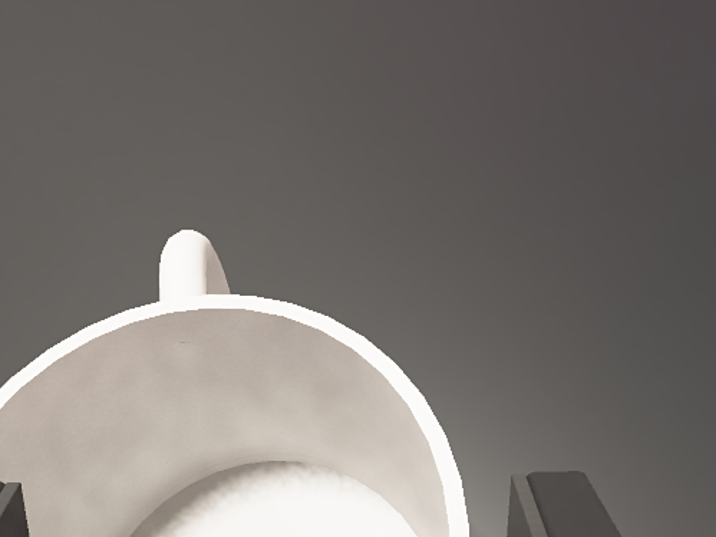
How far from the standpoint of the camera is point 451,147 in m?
0.283

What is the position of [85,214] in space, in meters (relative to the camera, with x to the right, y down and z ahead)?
(-0.091, -0.018, 0.280)

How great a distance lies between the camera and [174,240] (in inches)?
7.28

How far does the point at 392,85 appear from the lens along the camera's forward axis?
11.91 inches

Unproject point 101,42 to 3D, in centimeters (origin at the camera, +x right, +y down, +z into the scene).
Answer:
(-10.1, -8.9, 33.1)

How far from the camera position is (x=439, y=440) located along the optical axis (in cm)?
14.0

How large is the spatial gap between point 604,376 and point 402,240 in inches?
2.88

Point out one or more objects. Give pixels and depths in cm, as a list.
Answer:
- mug (221, 455): 21.3 cm

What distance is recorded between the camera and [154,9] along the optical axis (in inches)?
13.38

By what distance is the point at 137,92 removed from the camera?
1.024ft

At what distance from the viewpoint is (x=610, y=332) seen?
0.780 ft

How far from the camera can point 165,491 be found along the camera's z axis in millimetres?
214
